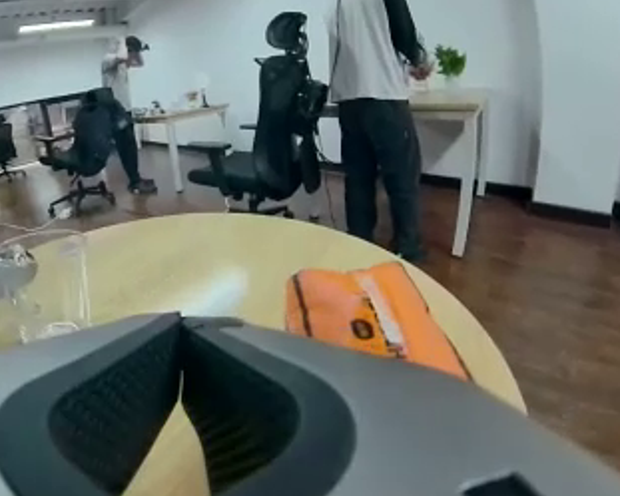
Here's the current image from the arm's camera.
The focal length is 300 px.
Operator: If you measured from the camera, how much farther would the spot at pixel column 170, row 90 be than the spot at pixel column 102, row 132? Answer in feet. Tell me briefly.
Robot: 6.3 ft.
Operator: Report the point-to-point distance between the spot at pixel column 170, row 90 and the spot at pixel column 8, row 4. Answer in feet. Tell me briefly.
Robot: 9.4 ft or so.
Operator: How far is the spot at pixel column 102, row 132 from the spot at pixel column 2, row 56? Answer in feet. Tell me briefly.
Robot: Around 12.3 ft, point to point.
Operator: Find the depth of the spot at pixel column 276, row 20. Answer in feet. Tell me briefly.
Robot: 3.6 ft, roughly.
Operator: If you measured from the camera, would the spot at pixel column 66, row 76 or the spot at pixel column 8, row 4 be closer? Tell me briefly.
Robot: That's the spot at pixel column 8, row 4.
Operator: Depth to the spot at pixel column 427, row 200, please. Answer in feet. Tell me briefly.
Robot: Close to 7.8 ft.
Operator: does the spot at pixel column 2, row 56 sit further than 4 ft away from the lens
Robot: yes
